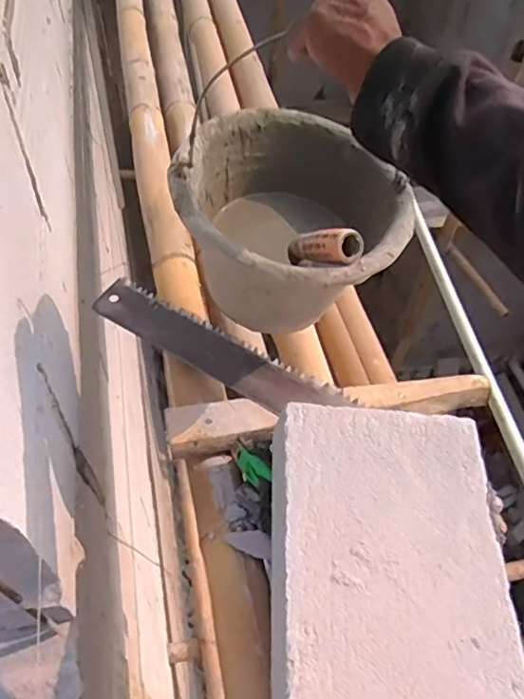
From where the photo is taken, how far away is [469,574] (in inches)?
18.93

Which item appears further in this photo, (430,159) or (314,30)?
(314,30)

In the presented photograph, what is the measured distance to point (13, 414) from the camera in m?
0.494

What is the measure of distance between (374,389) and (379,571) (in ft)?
0.889

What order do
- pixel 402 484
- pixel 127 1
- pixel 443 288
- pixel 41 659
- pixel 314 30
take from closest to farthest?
pixel 314 30, pixel 402 484, pixel 41 659, pixel 443 288, pixel 127 1

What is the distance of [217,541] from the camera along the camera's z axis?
603 mm

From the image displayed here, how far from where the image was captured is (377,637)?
0.443 meters

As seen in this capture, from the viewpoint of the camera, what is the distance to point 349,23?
0.383 m

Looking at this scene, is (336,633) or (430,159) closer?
(430,159)

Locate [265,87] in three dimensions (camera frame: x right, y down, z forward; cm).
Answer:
(0.7, -55.7, 119.6)

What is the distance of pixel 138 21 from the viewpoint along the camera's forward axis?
1.317 metres

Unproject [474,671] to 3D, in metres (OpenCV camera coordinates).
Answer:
(0.166, 0.252, 0.439)

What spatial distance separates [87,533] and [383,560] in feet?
1.439

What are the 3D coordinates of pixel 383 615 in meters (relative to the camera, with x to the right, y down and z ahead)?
(0.098, 0.215, 0.452)

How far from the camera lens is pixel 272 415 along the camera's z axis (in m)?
0.655

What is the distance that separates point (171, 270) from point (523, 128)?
0.613 meters

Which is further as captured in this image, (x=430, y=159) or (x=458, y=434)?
(x=458, y=434)

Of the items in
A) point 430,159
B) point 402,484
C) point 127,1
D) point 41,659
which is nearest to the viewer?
point 430,159

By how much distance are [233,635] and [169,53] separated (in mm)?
1240

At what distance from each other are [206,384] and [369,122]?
42.4 cm

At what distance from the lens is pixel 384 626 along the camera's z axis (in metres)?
0.448

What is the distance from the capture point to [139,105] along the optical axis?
1108mm

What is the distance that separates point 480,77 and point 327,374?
0.476 metres
